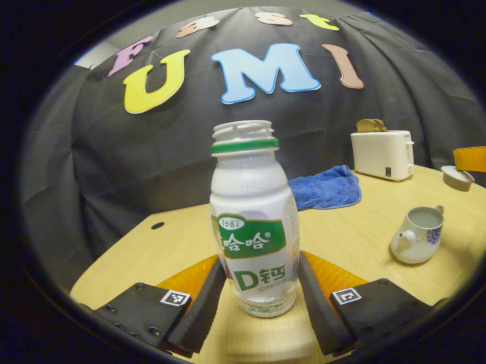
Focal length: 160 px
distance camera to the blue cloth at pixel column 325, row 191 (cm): 44.2
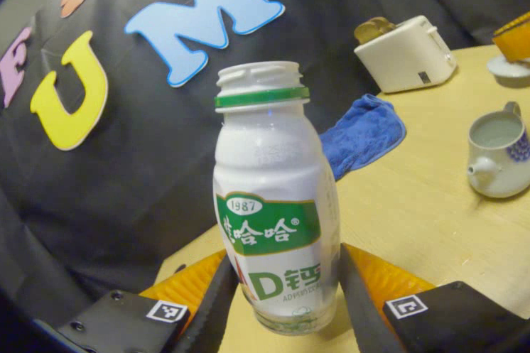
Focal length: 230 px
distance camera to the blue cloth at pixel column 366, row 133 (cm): 46.5
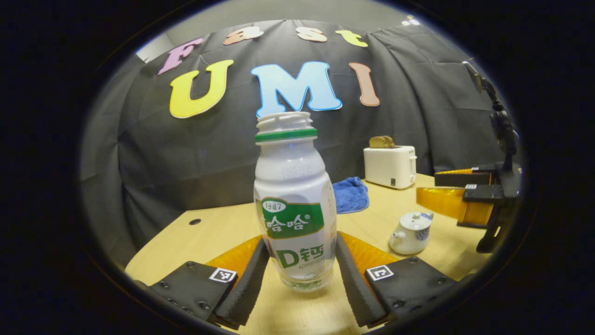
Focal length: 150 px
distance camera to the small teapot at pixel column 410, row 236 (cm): 18.4
